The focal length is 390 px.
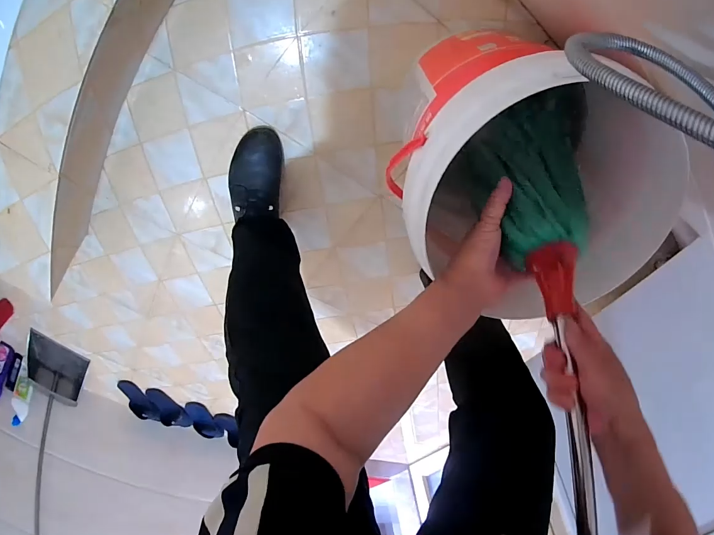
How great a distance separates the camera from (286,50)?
530 millimetres

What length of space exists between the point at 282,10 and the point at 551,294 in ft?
1.757

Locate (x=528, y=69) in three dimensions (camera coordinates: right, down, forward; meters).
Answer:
(0.128, -0.166, 0.266)

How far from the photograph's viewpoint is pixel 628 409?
269 mm

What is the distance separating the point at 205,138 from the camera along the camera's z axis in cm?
61.6

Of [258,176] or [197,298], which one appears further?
[197,298]

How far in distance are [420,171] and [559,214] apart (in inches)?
5.84

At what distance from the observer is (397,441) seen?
6.331ft

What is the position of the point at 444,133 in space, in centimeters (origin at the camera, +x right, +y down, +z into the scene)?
(6.7, -11.1, 30.2)

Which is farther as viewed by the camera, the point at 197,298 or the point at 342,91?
the point at 197,298

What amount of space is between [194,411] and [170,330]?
1.385 feet

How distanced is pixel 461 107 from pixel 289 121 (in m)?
0.387

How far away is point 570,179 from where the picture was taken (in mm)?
380

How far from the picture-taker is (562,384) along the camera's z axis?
307 millimetres

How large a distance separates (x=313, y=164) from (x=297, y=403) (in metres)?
0.479

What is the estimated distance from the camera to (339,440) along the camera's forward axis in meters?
0.274

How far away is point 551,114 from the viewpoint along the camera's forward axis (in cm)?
42.0

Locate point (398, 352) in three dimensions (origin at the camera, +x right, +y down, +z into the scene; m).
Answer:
(0.033, 0.070, 0.315)

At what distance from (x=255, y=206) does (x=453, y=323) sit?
16.38 inches

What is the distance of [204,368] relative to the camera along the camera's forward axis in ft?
3.473
